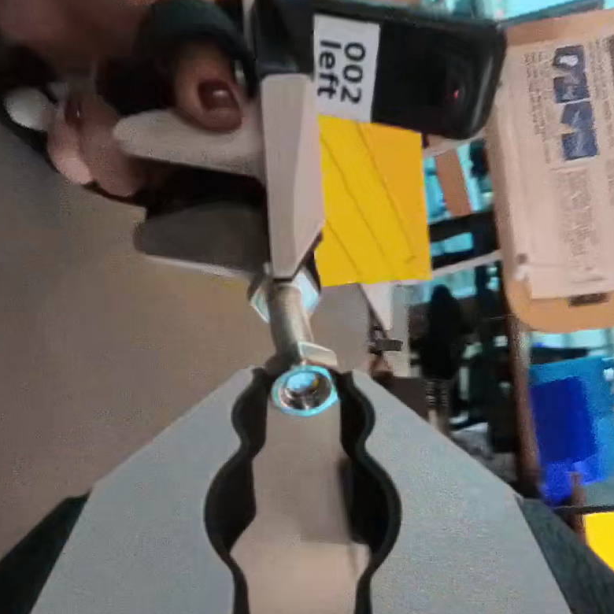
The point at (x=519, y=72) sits 75.1 centimeters from the camera.
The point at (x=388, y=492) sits 9.4 centimeters from the camera.
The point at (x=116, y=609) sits 7.2 centimeters from the camera.
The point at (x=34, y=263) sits 25.8 centimeters from the camera.
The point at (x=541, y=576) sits 7.6 centimeters from the camera.
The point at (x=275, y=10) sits 21.2 centimeters from the camera.
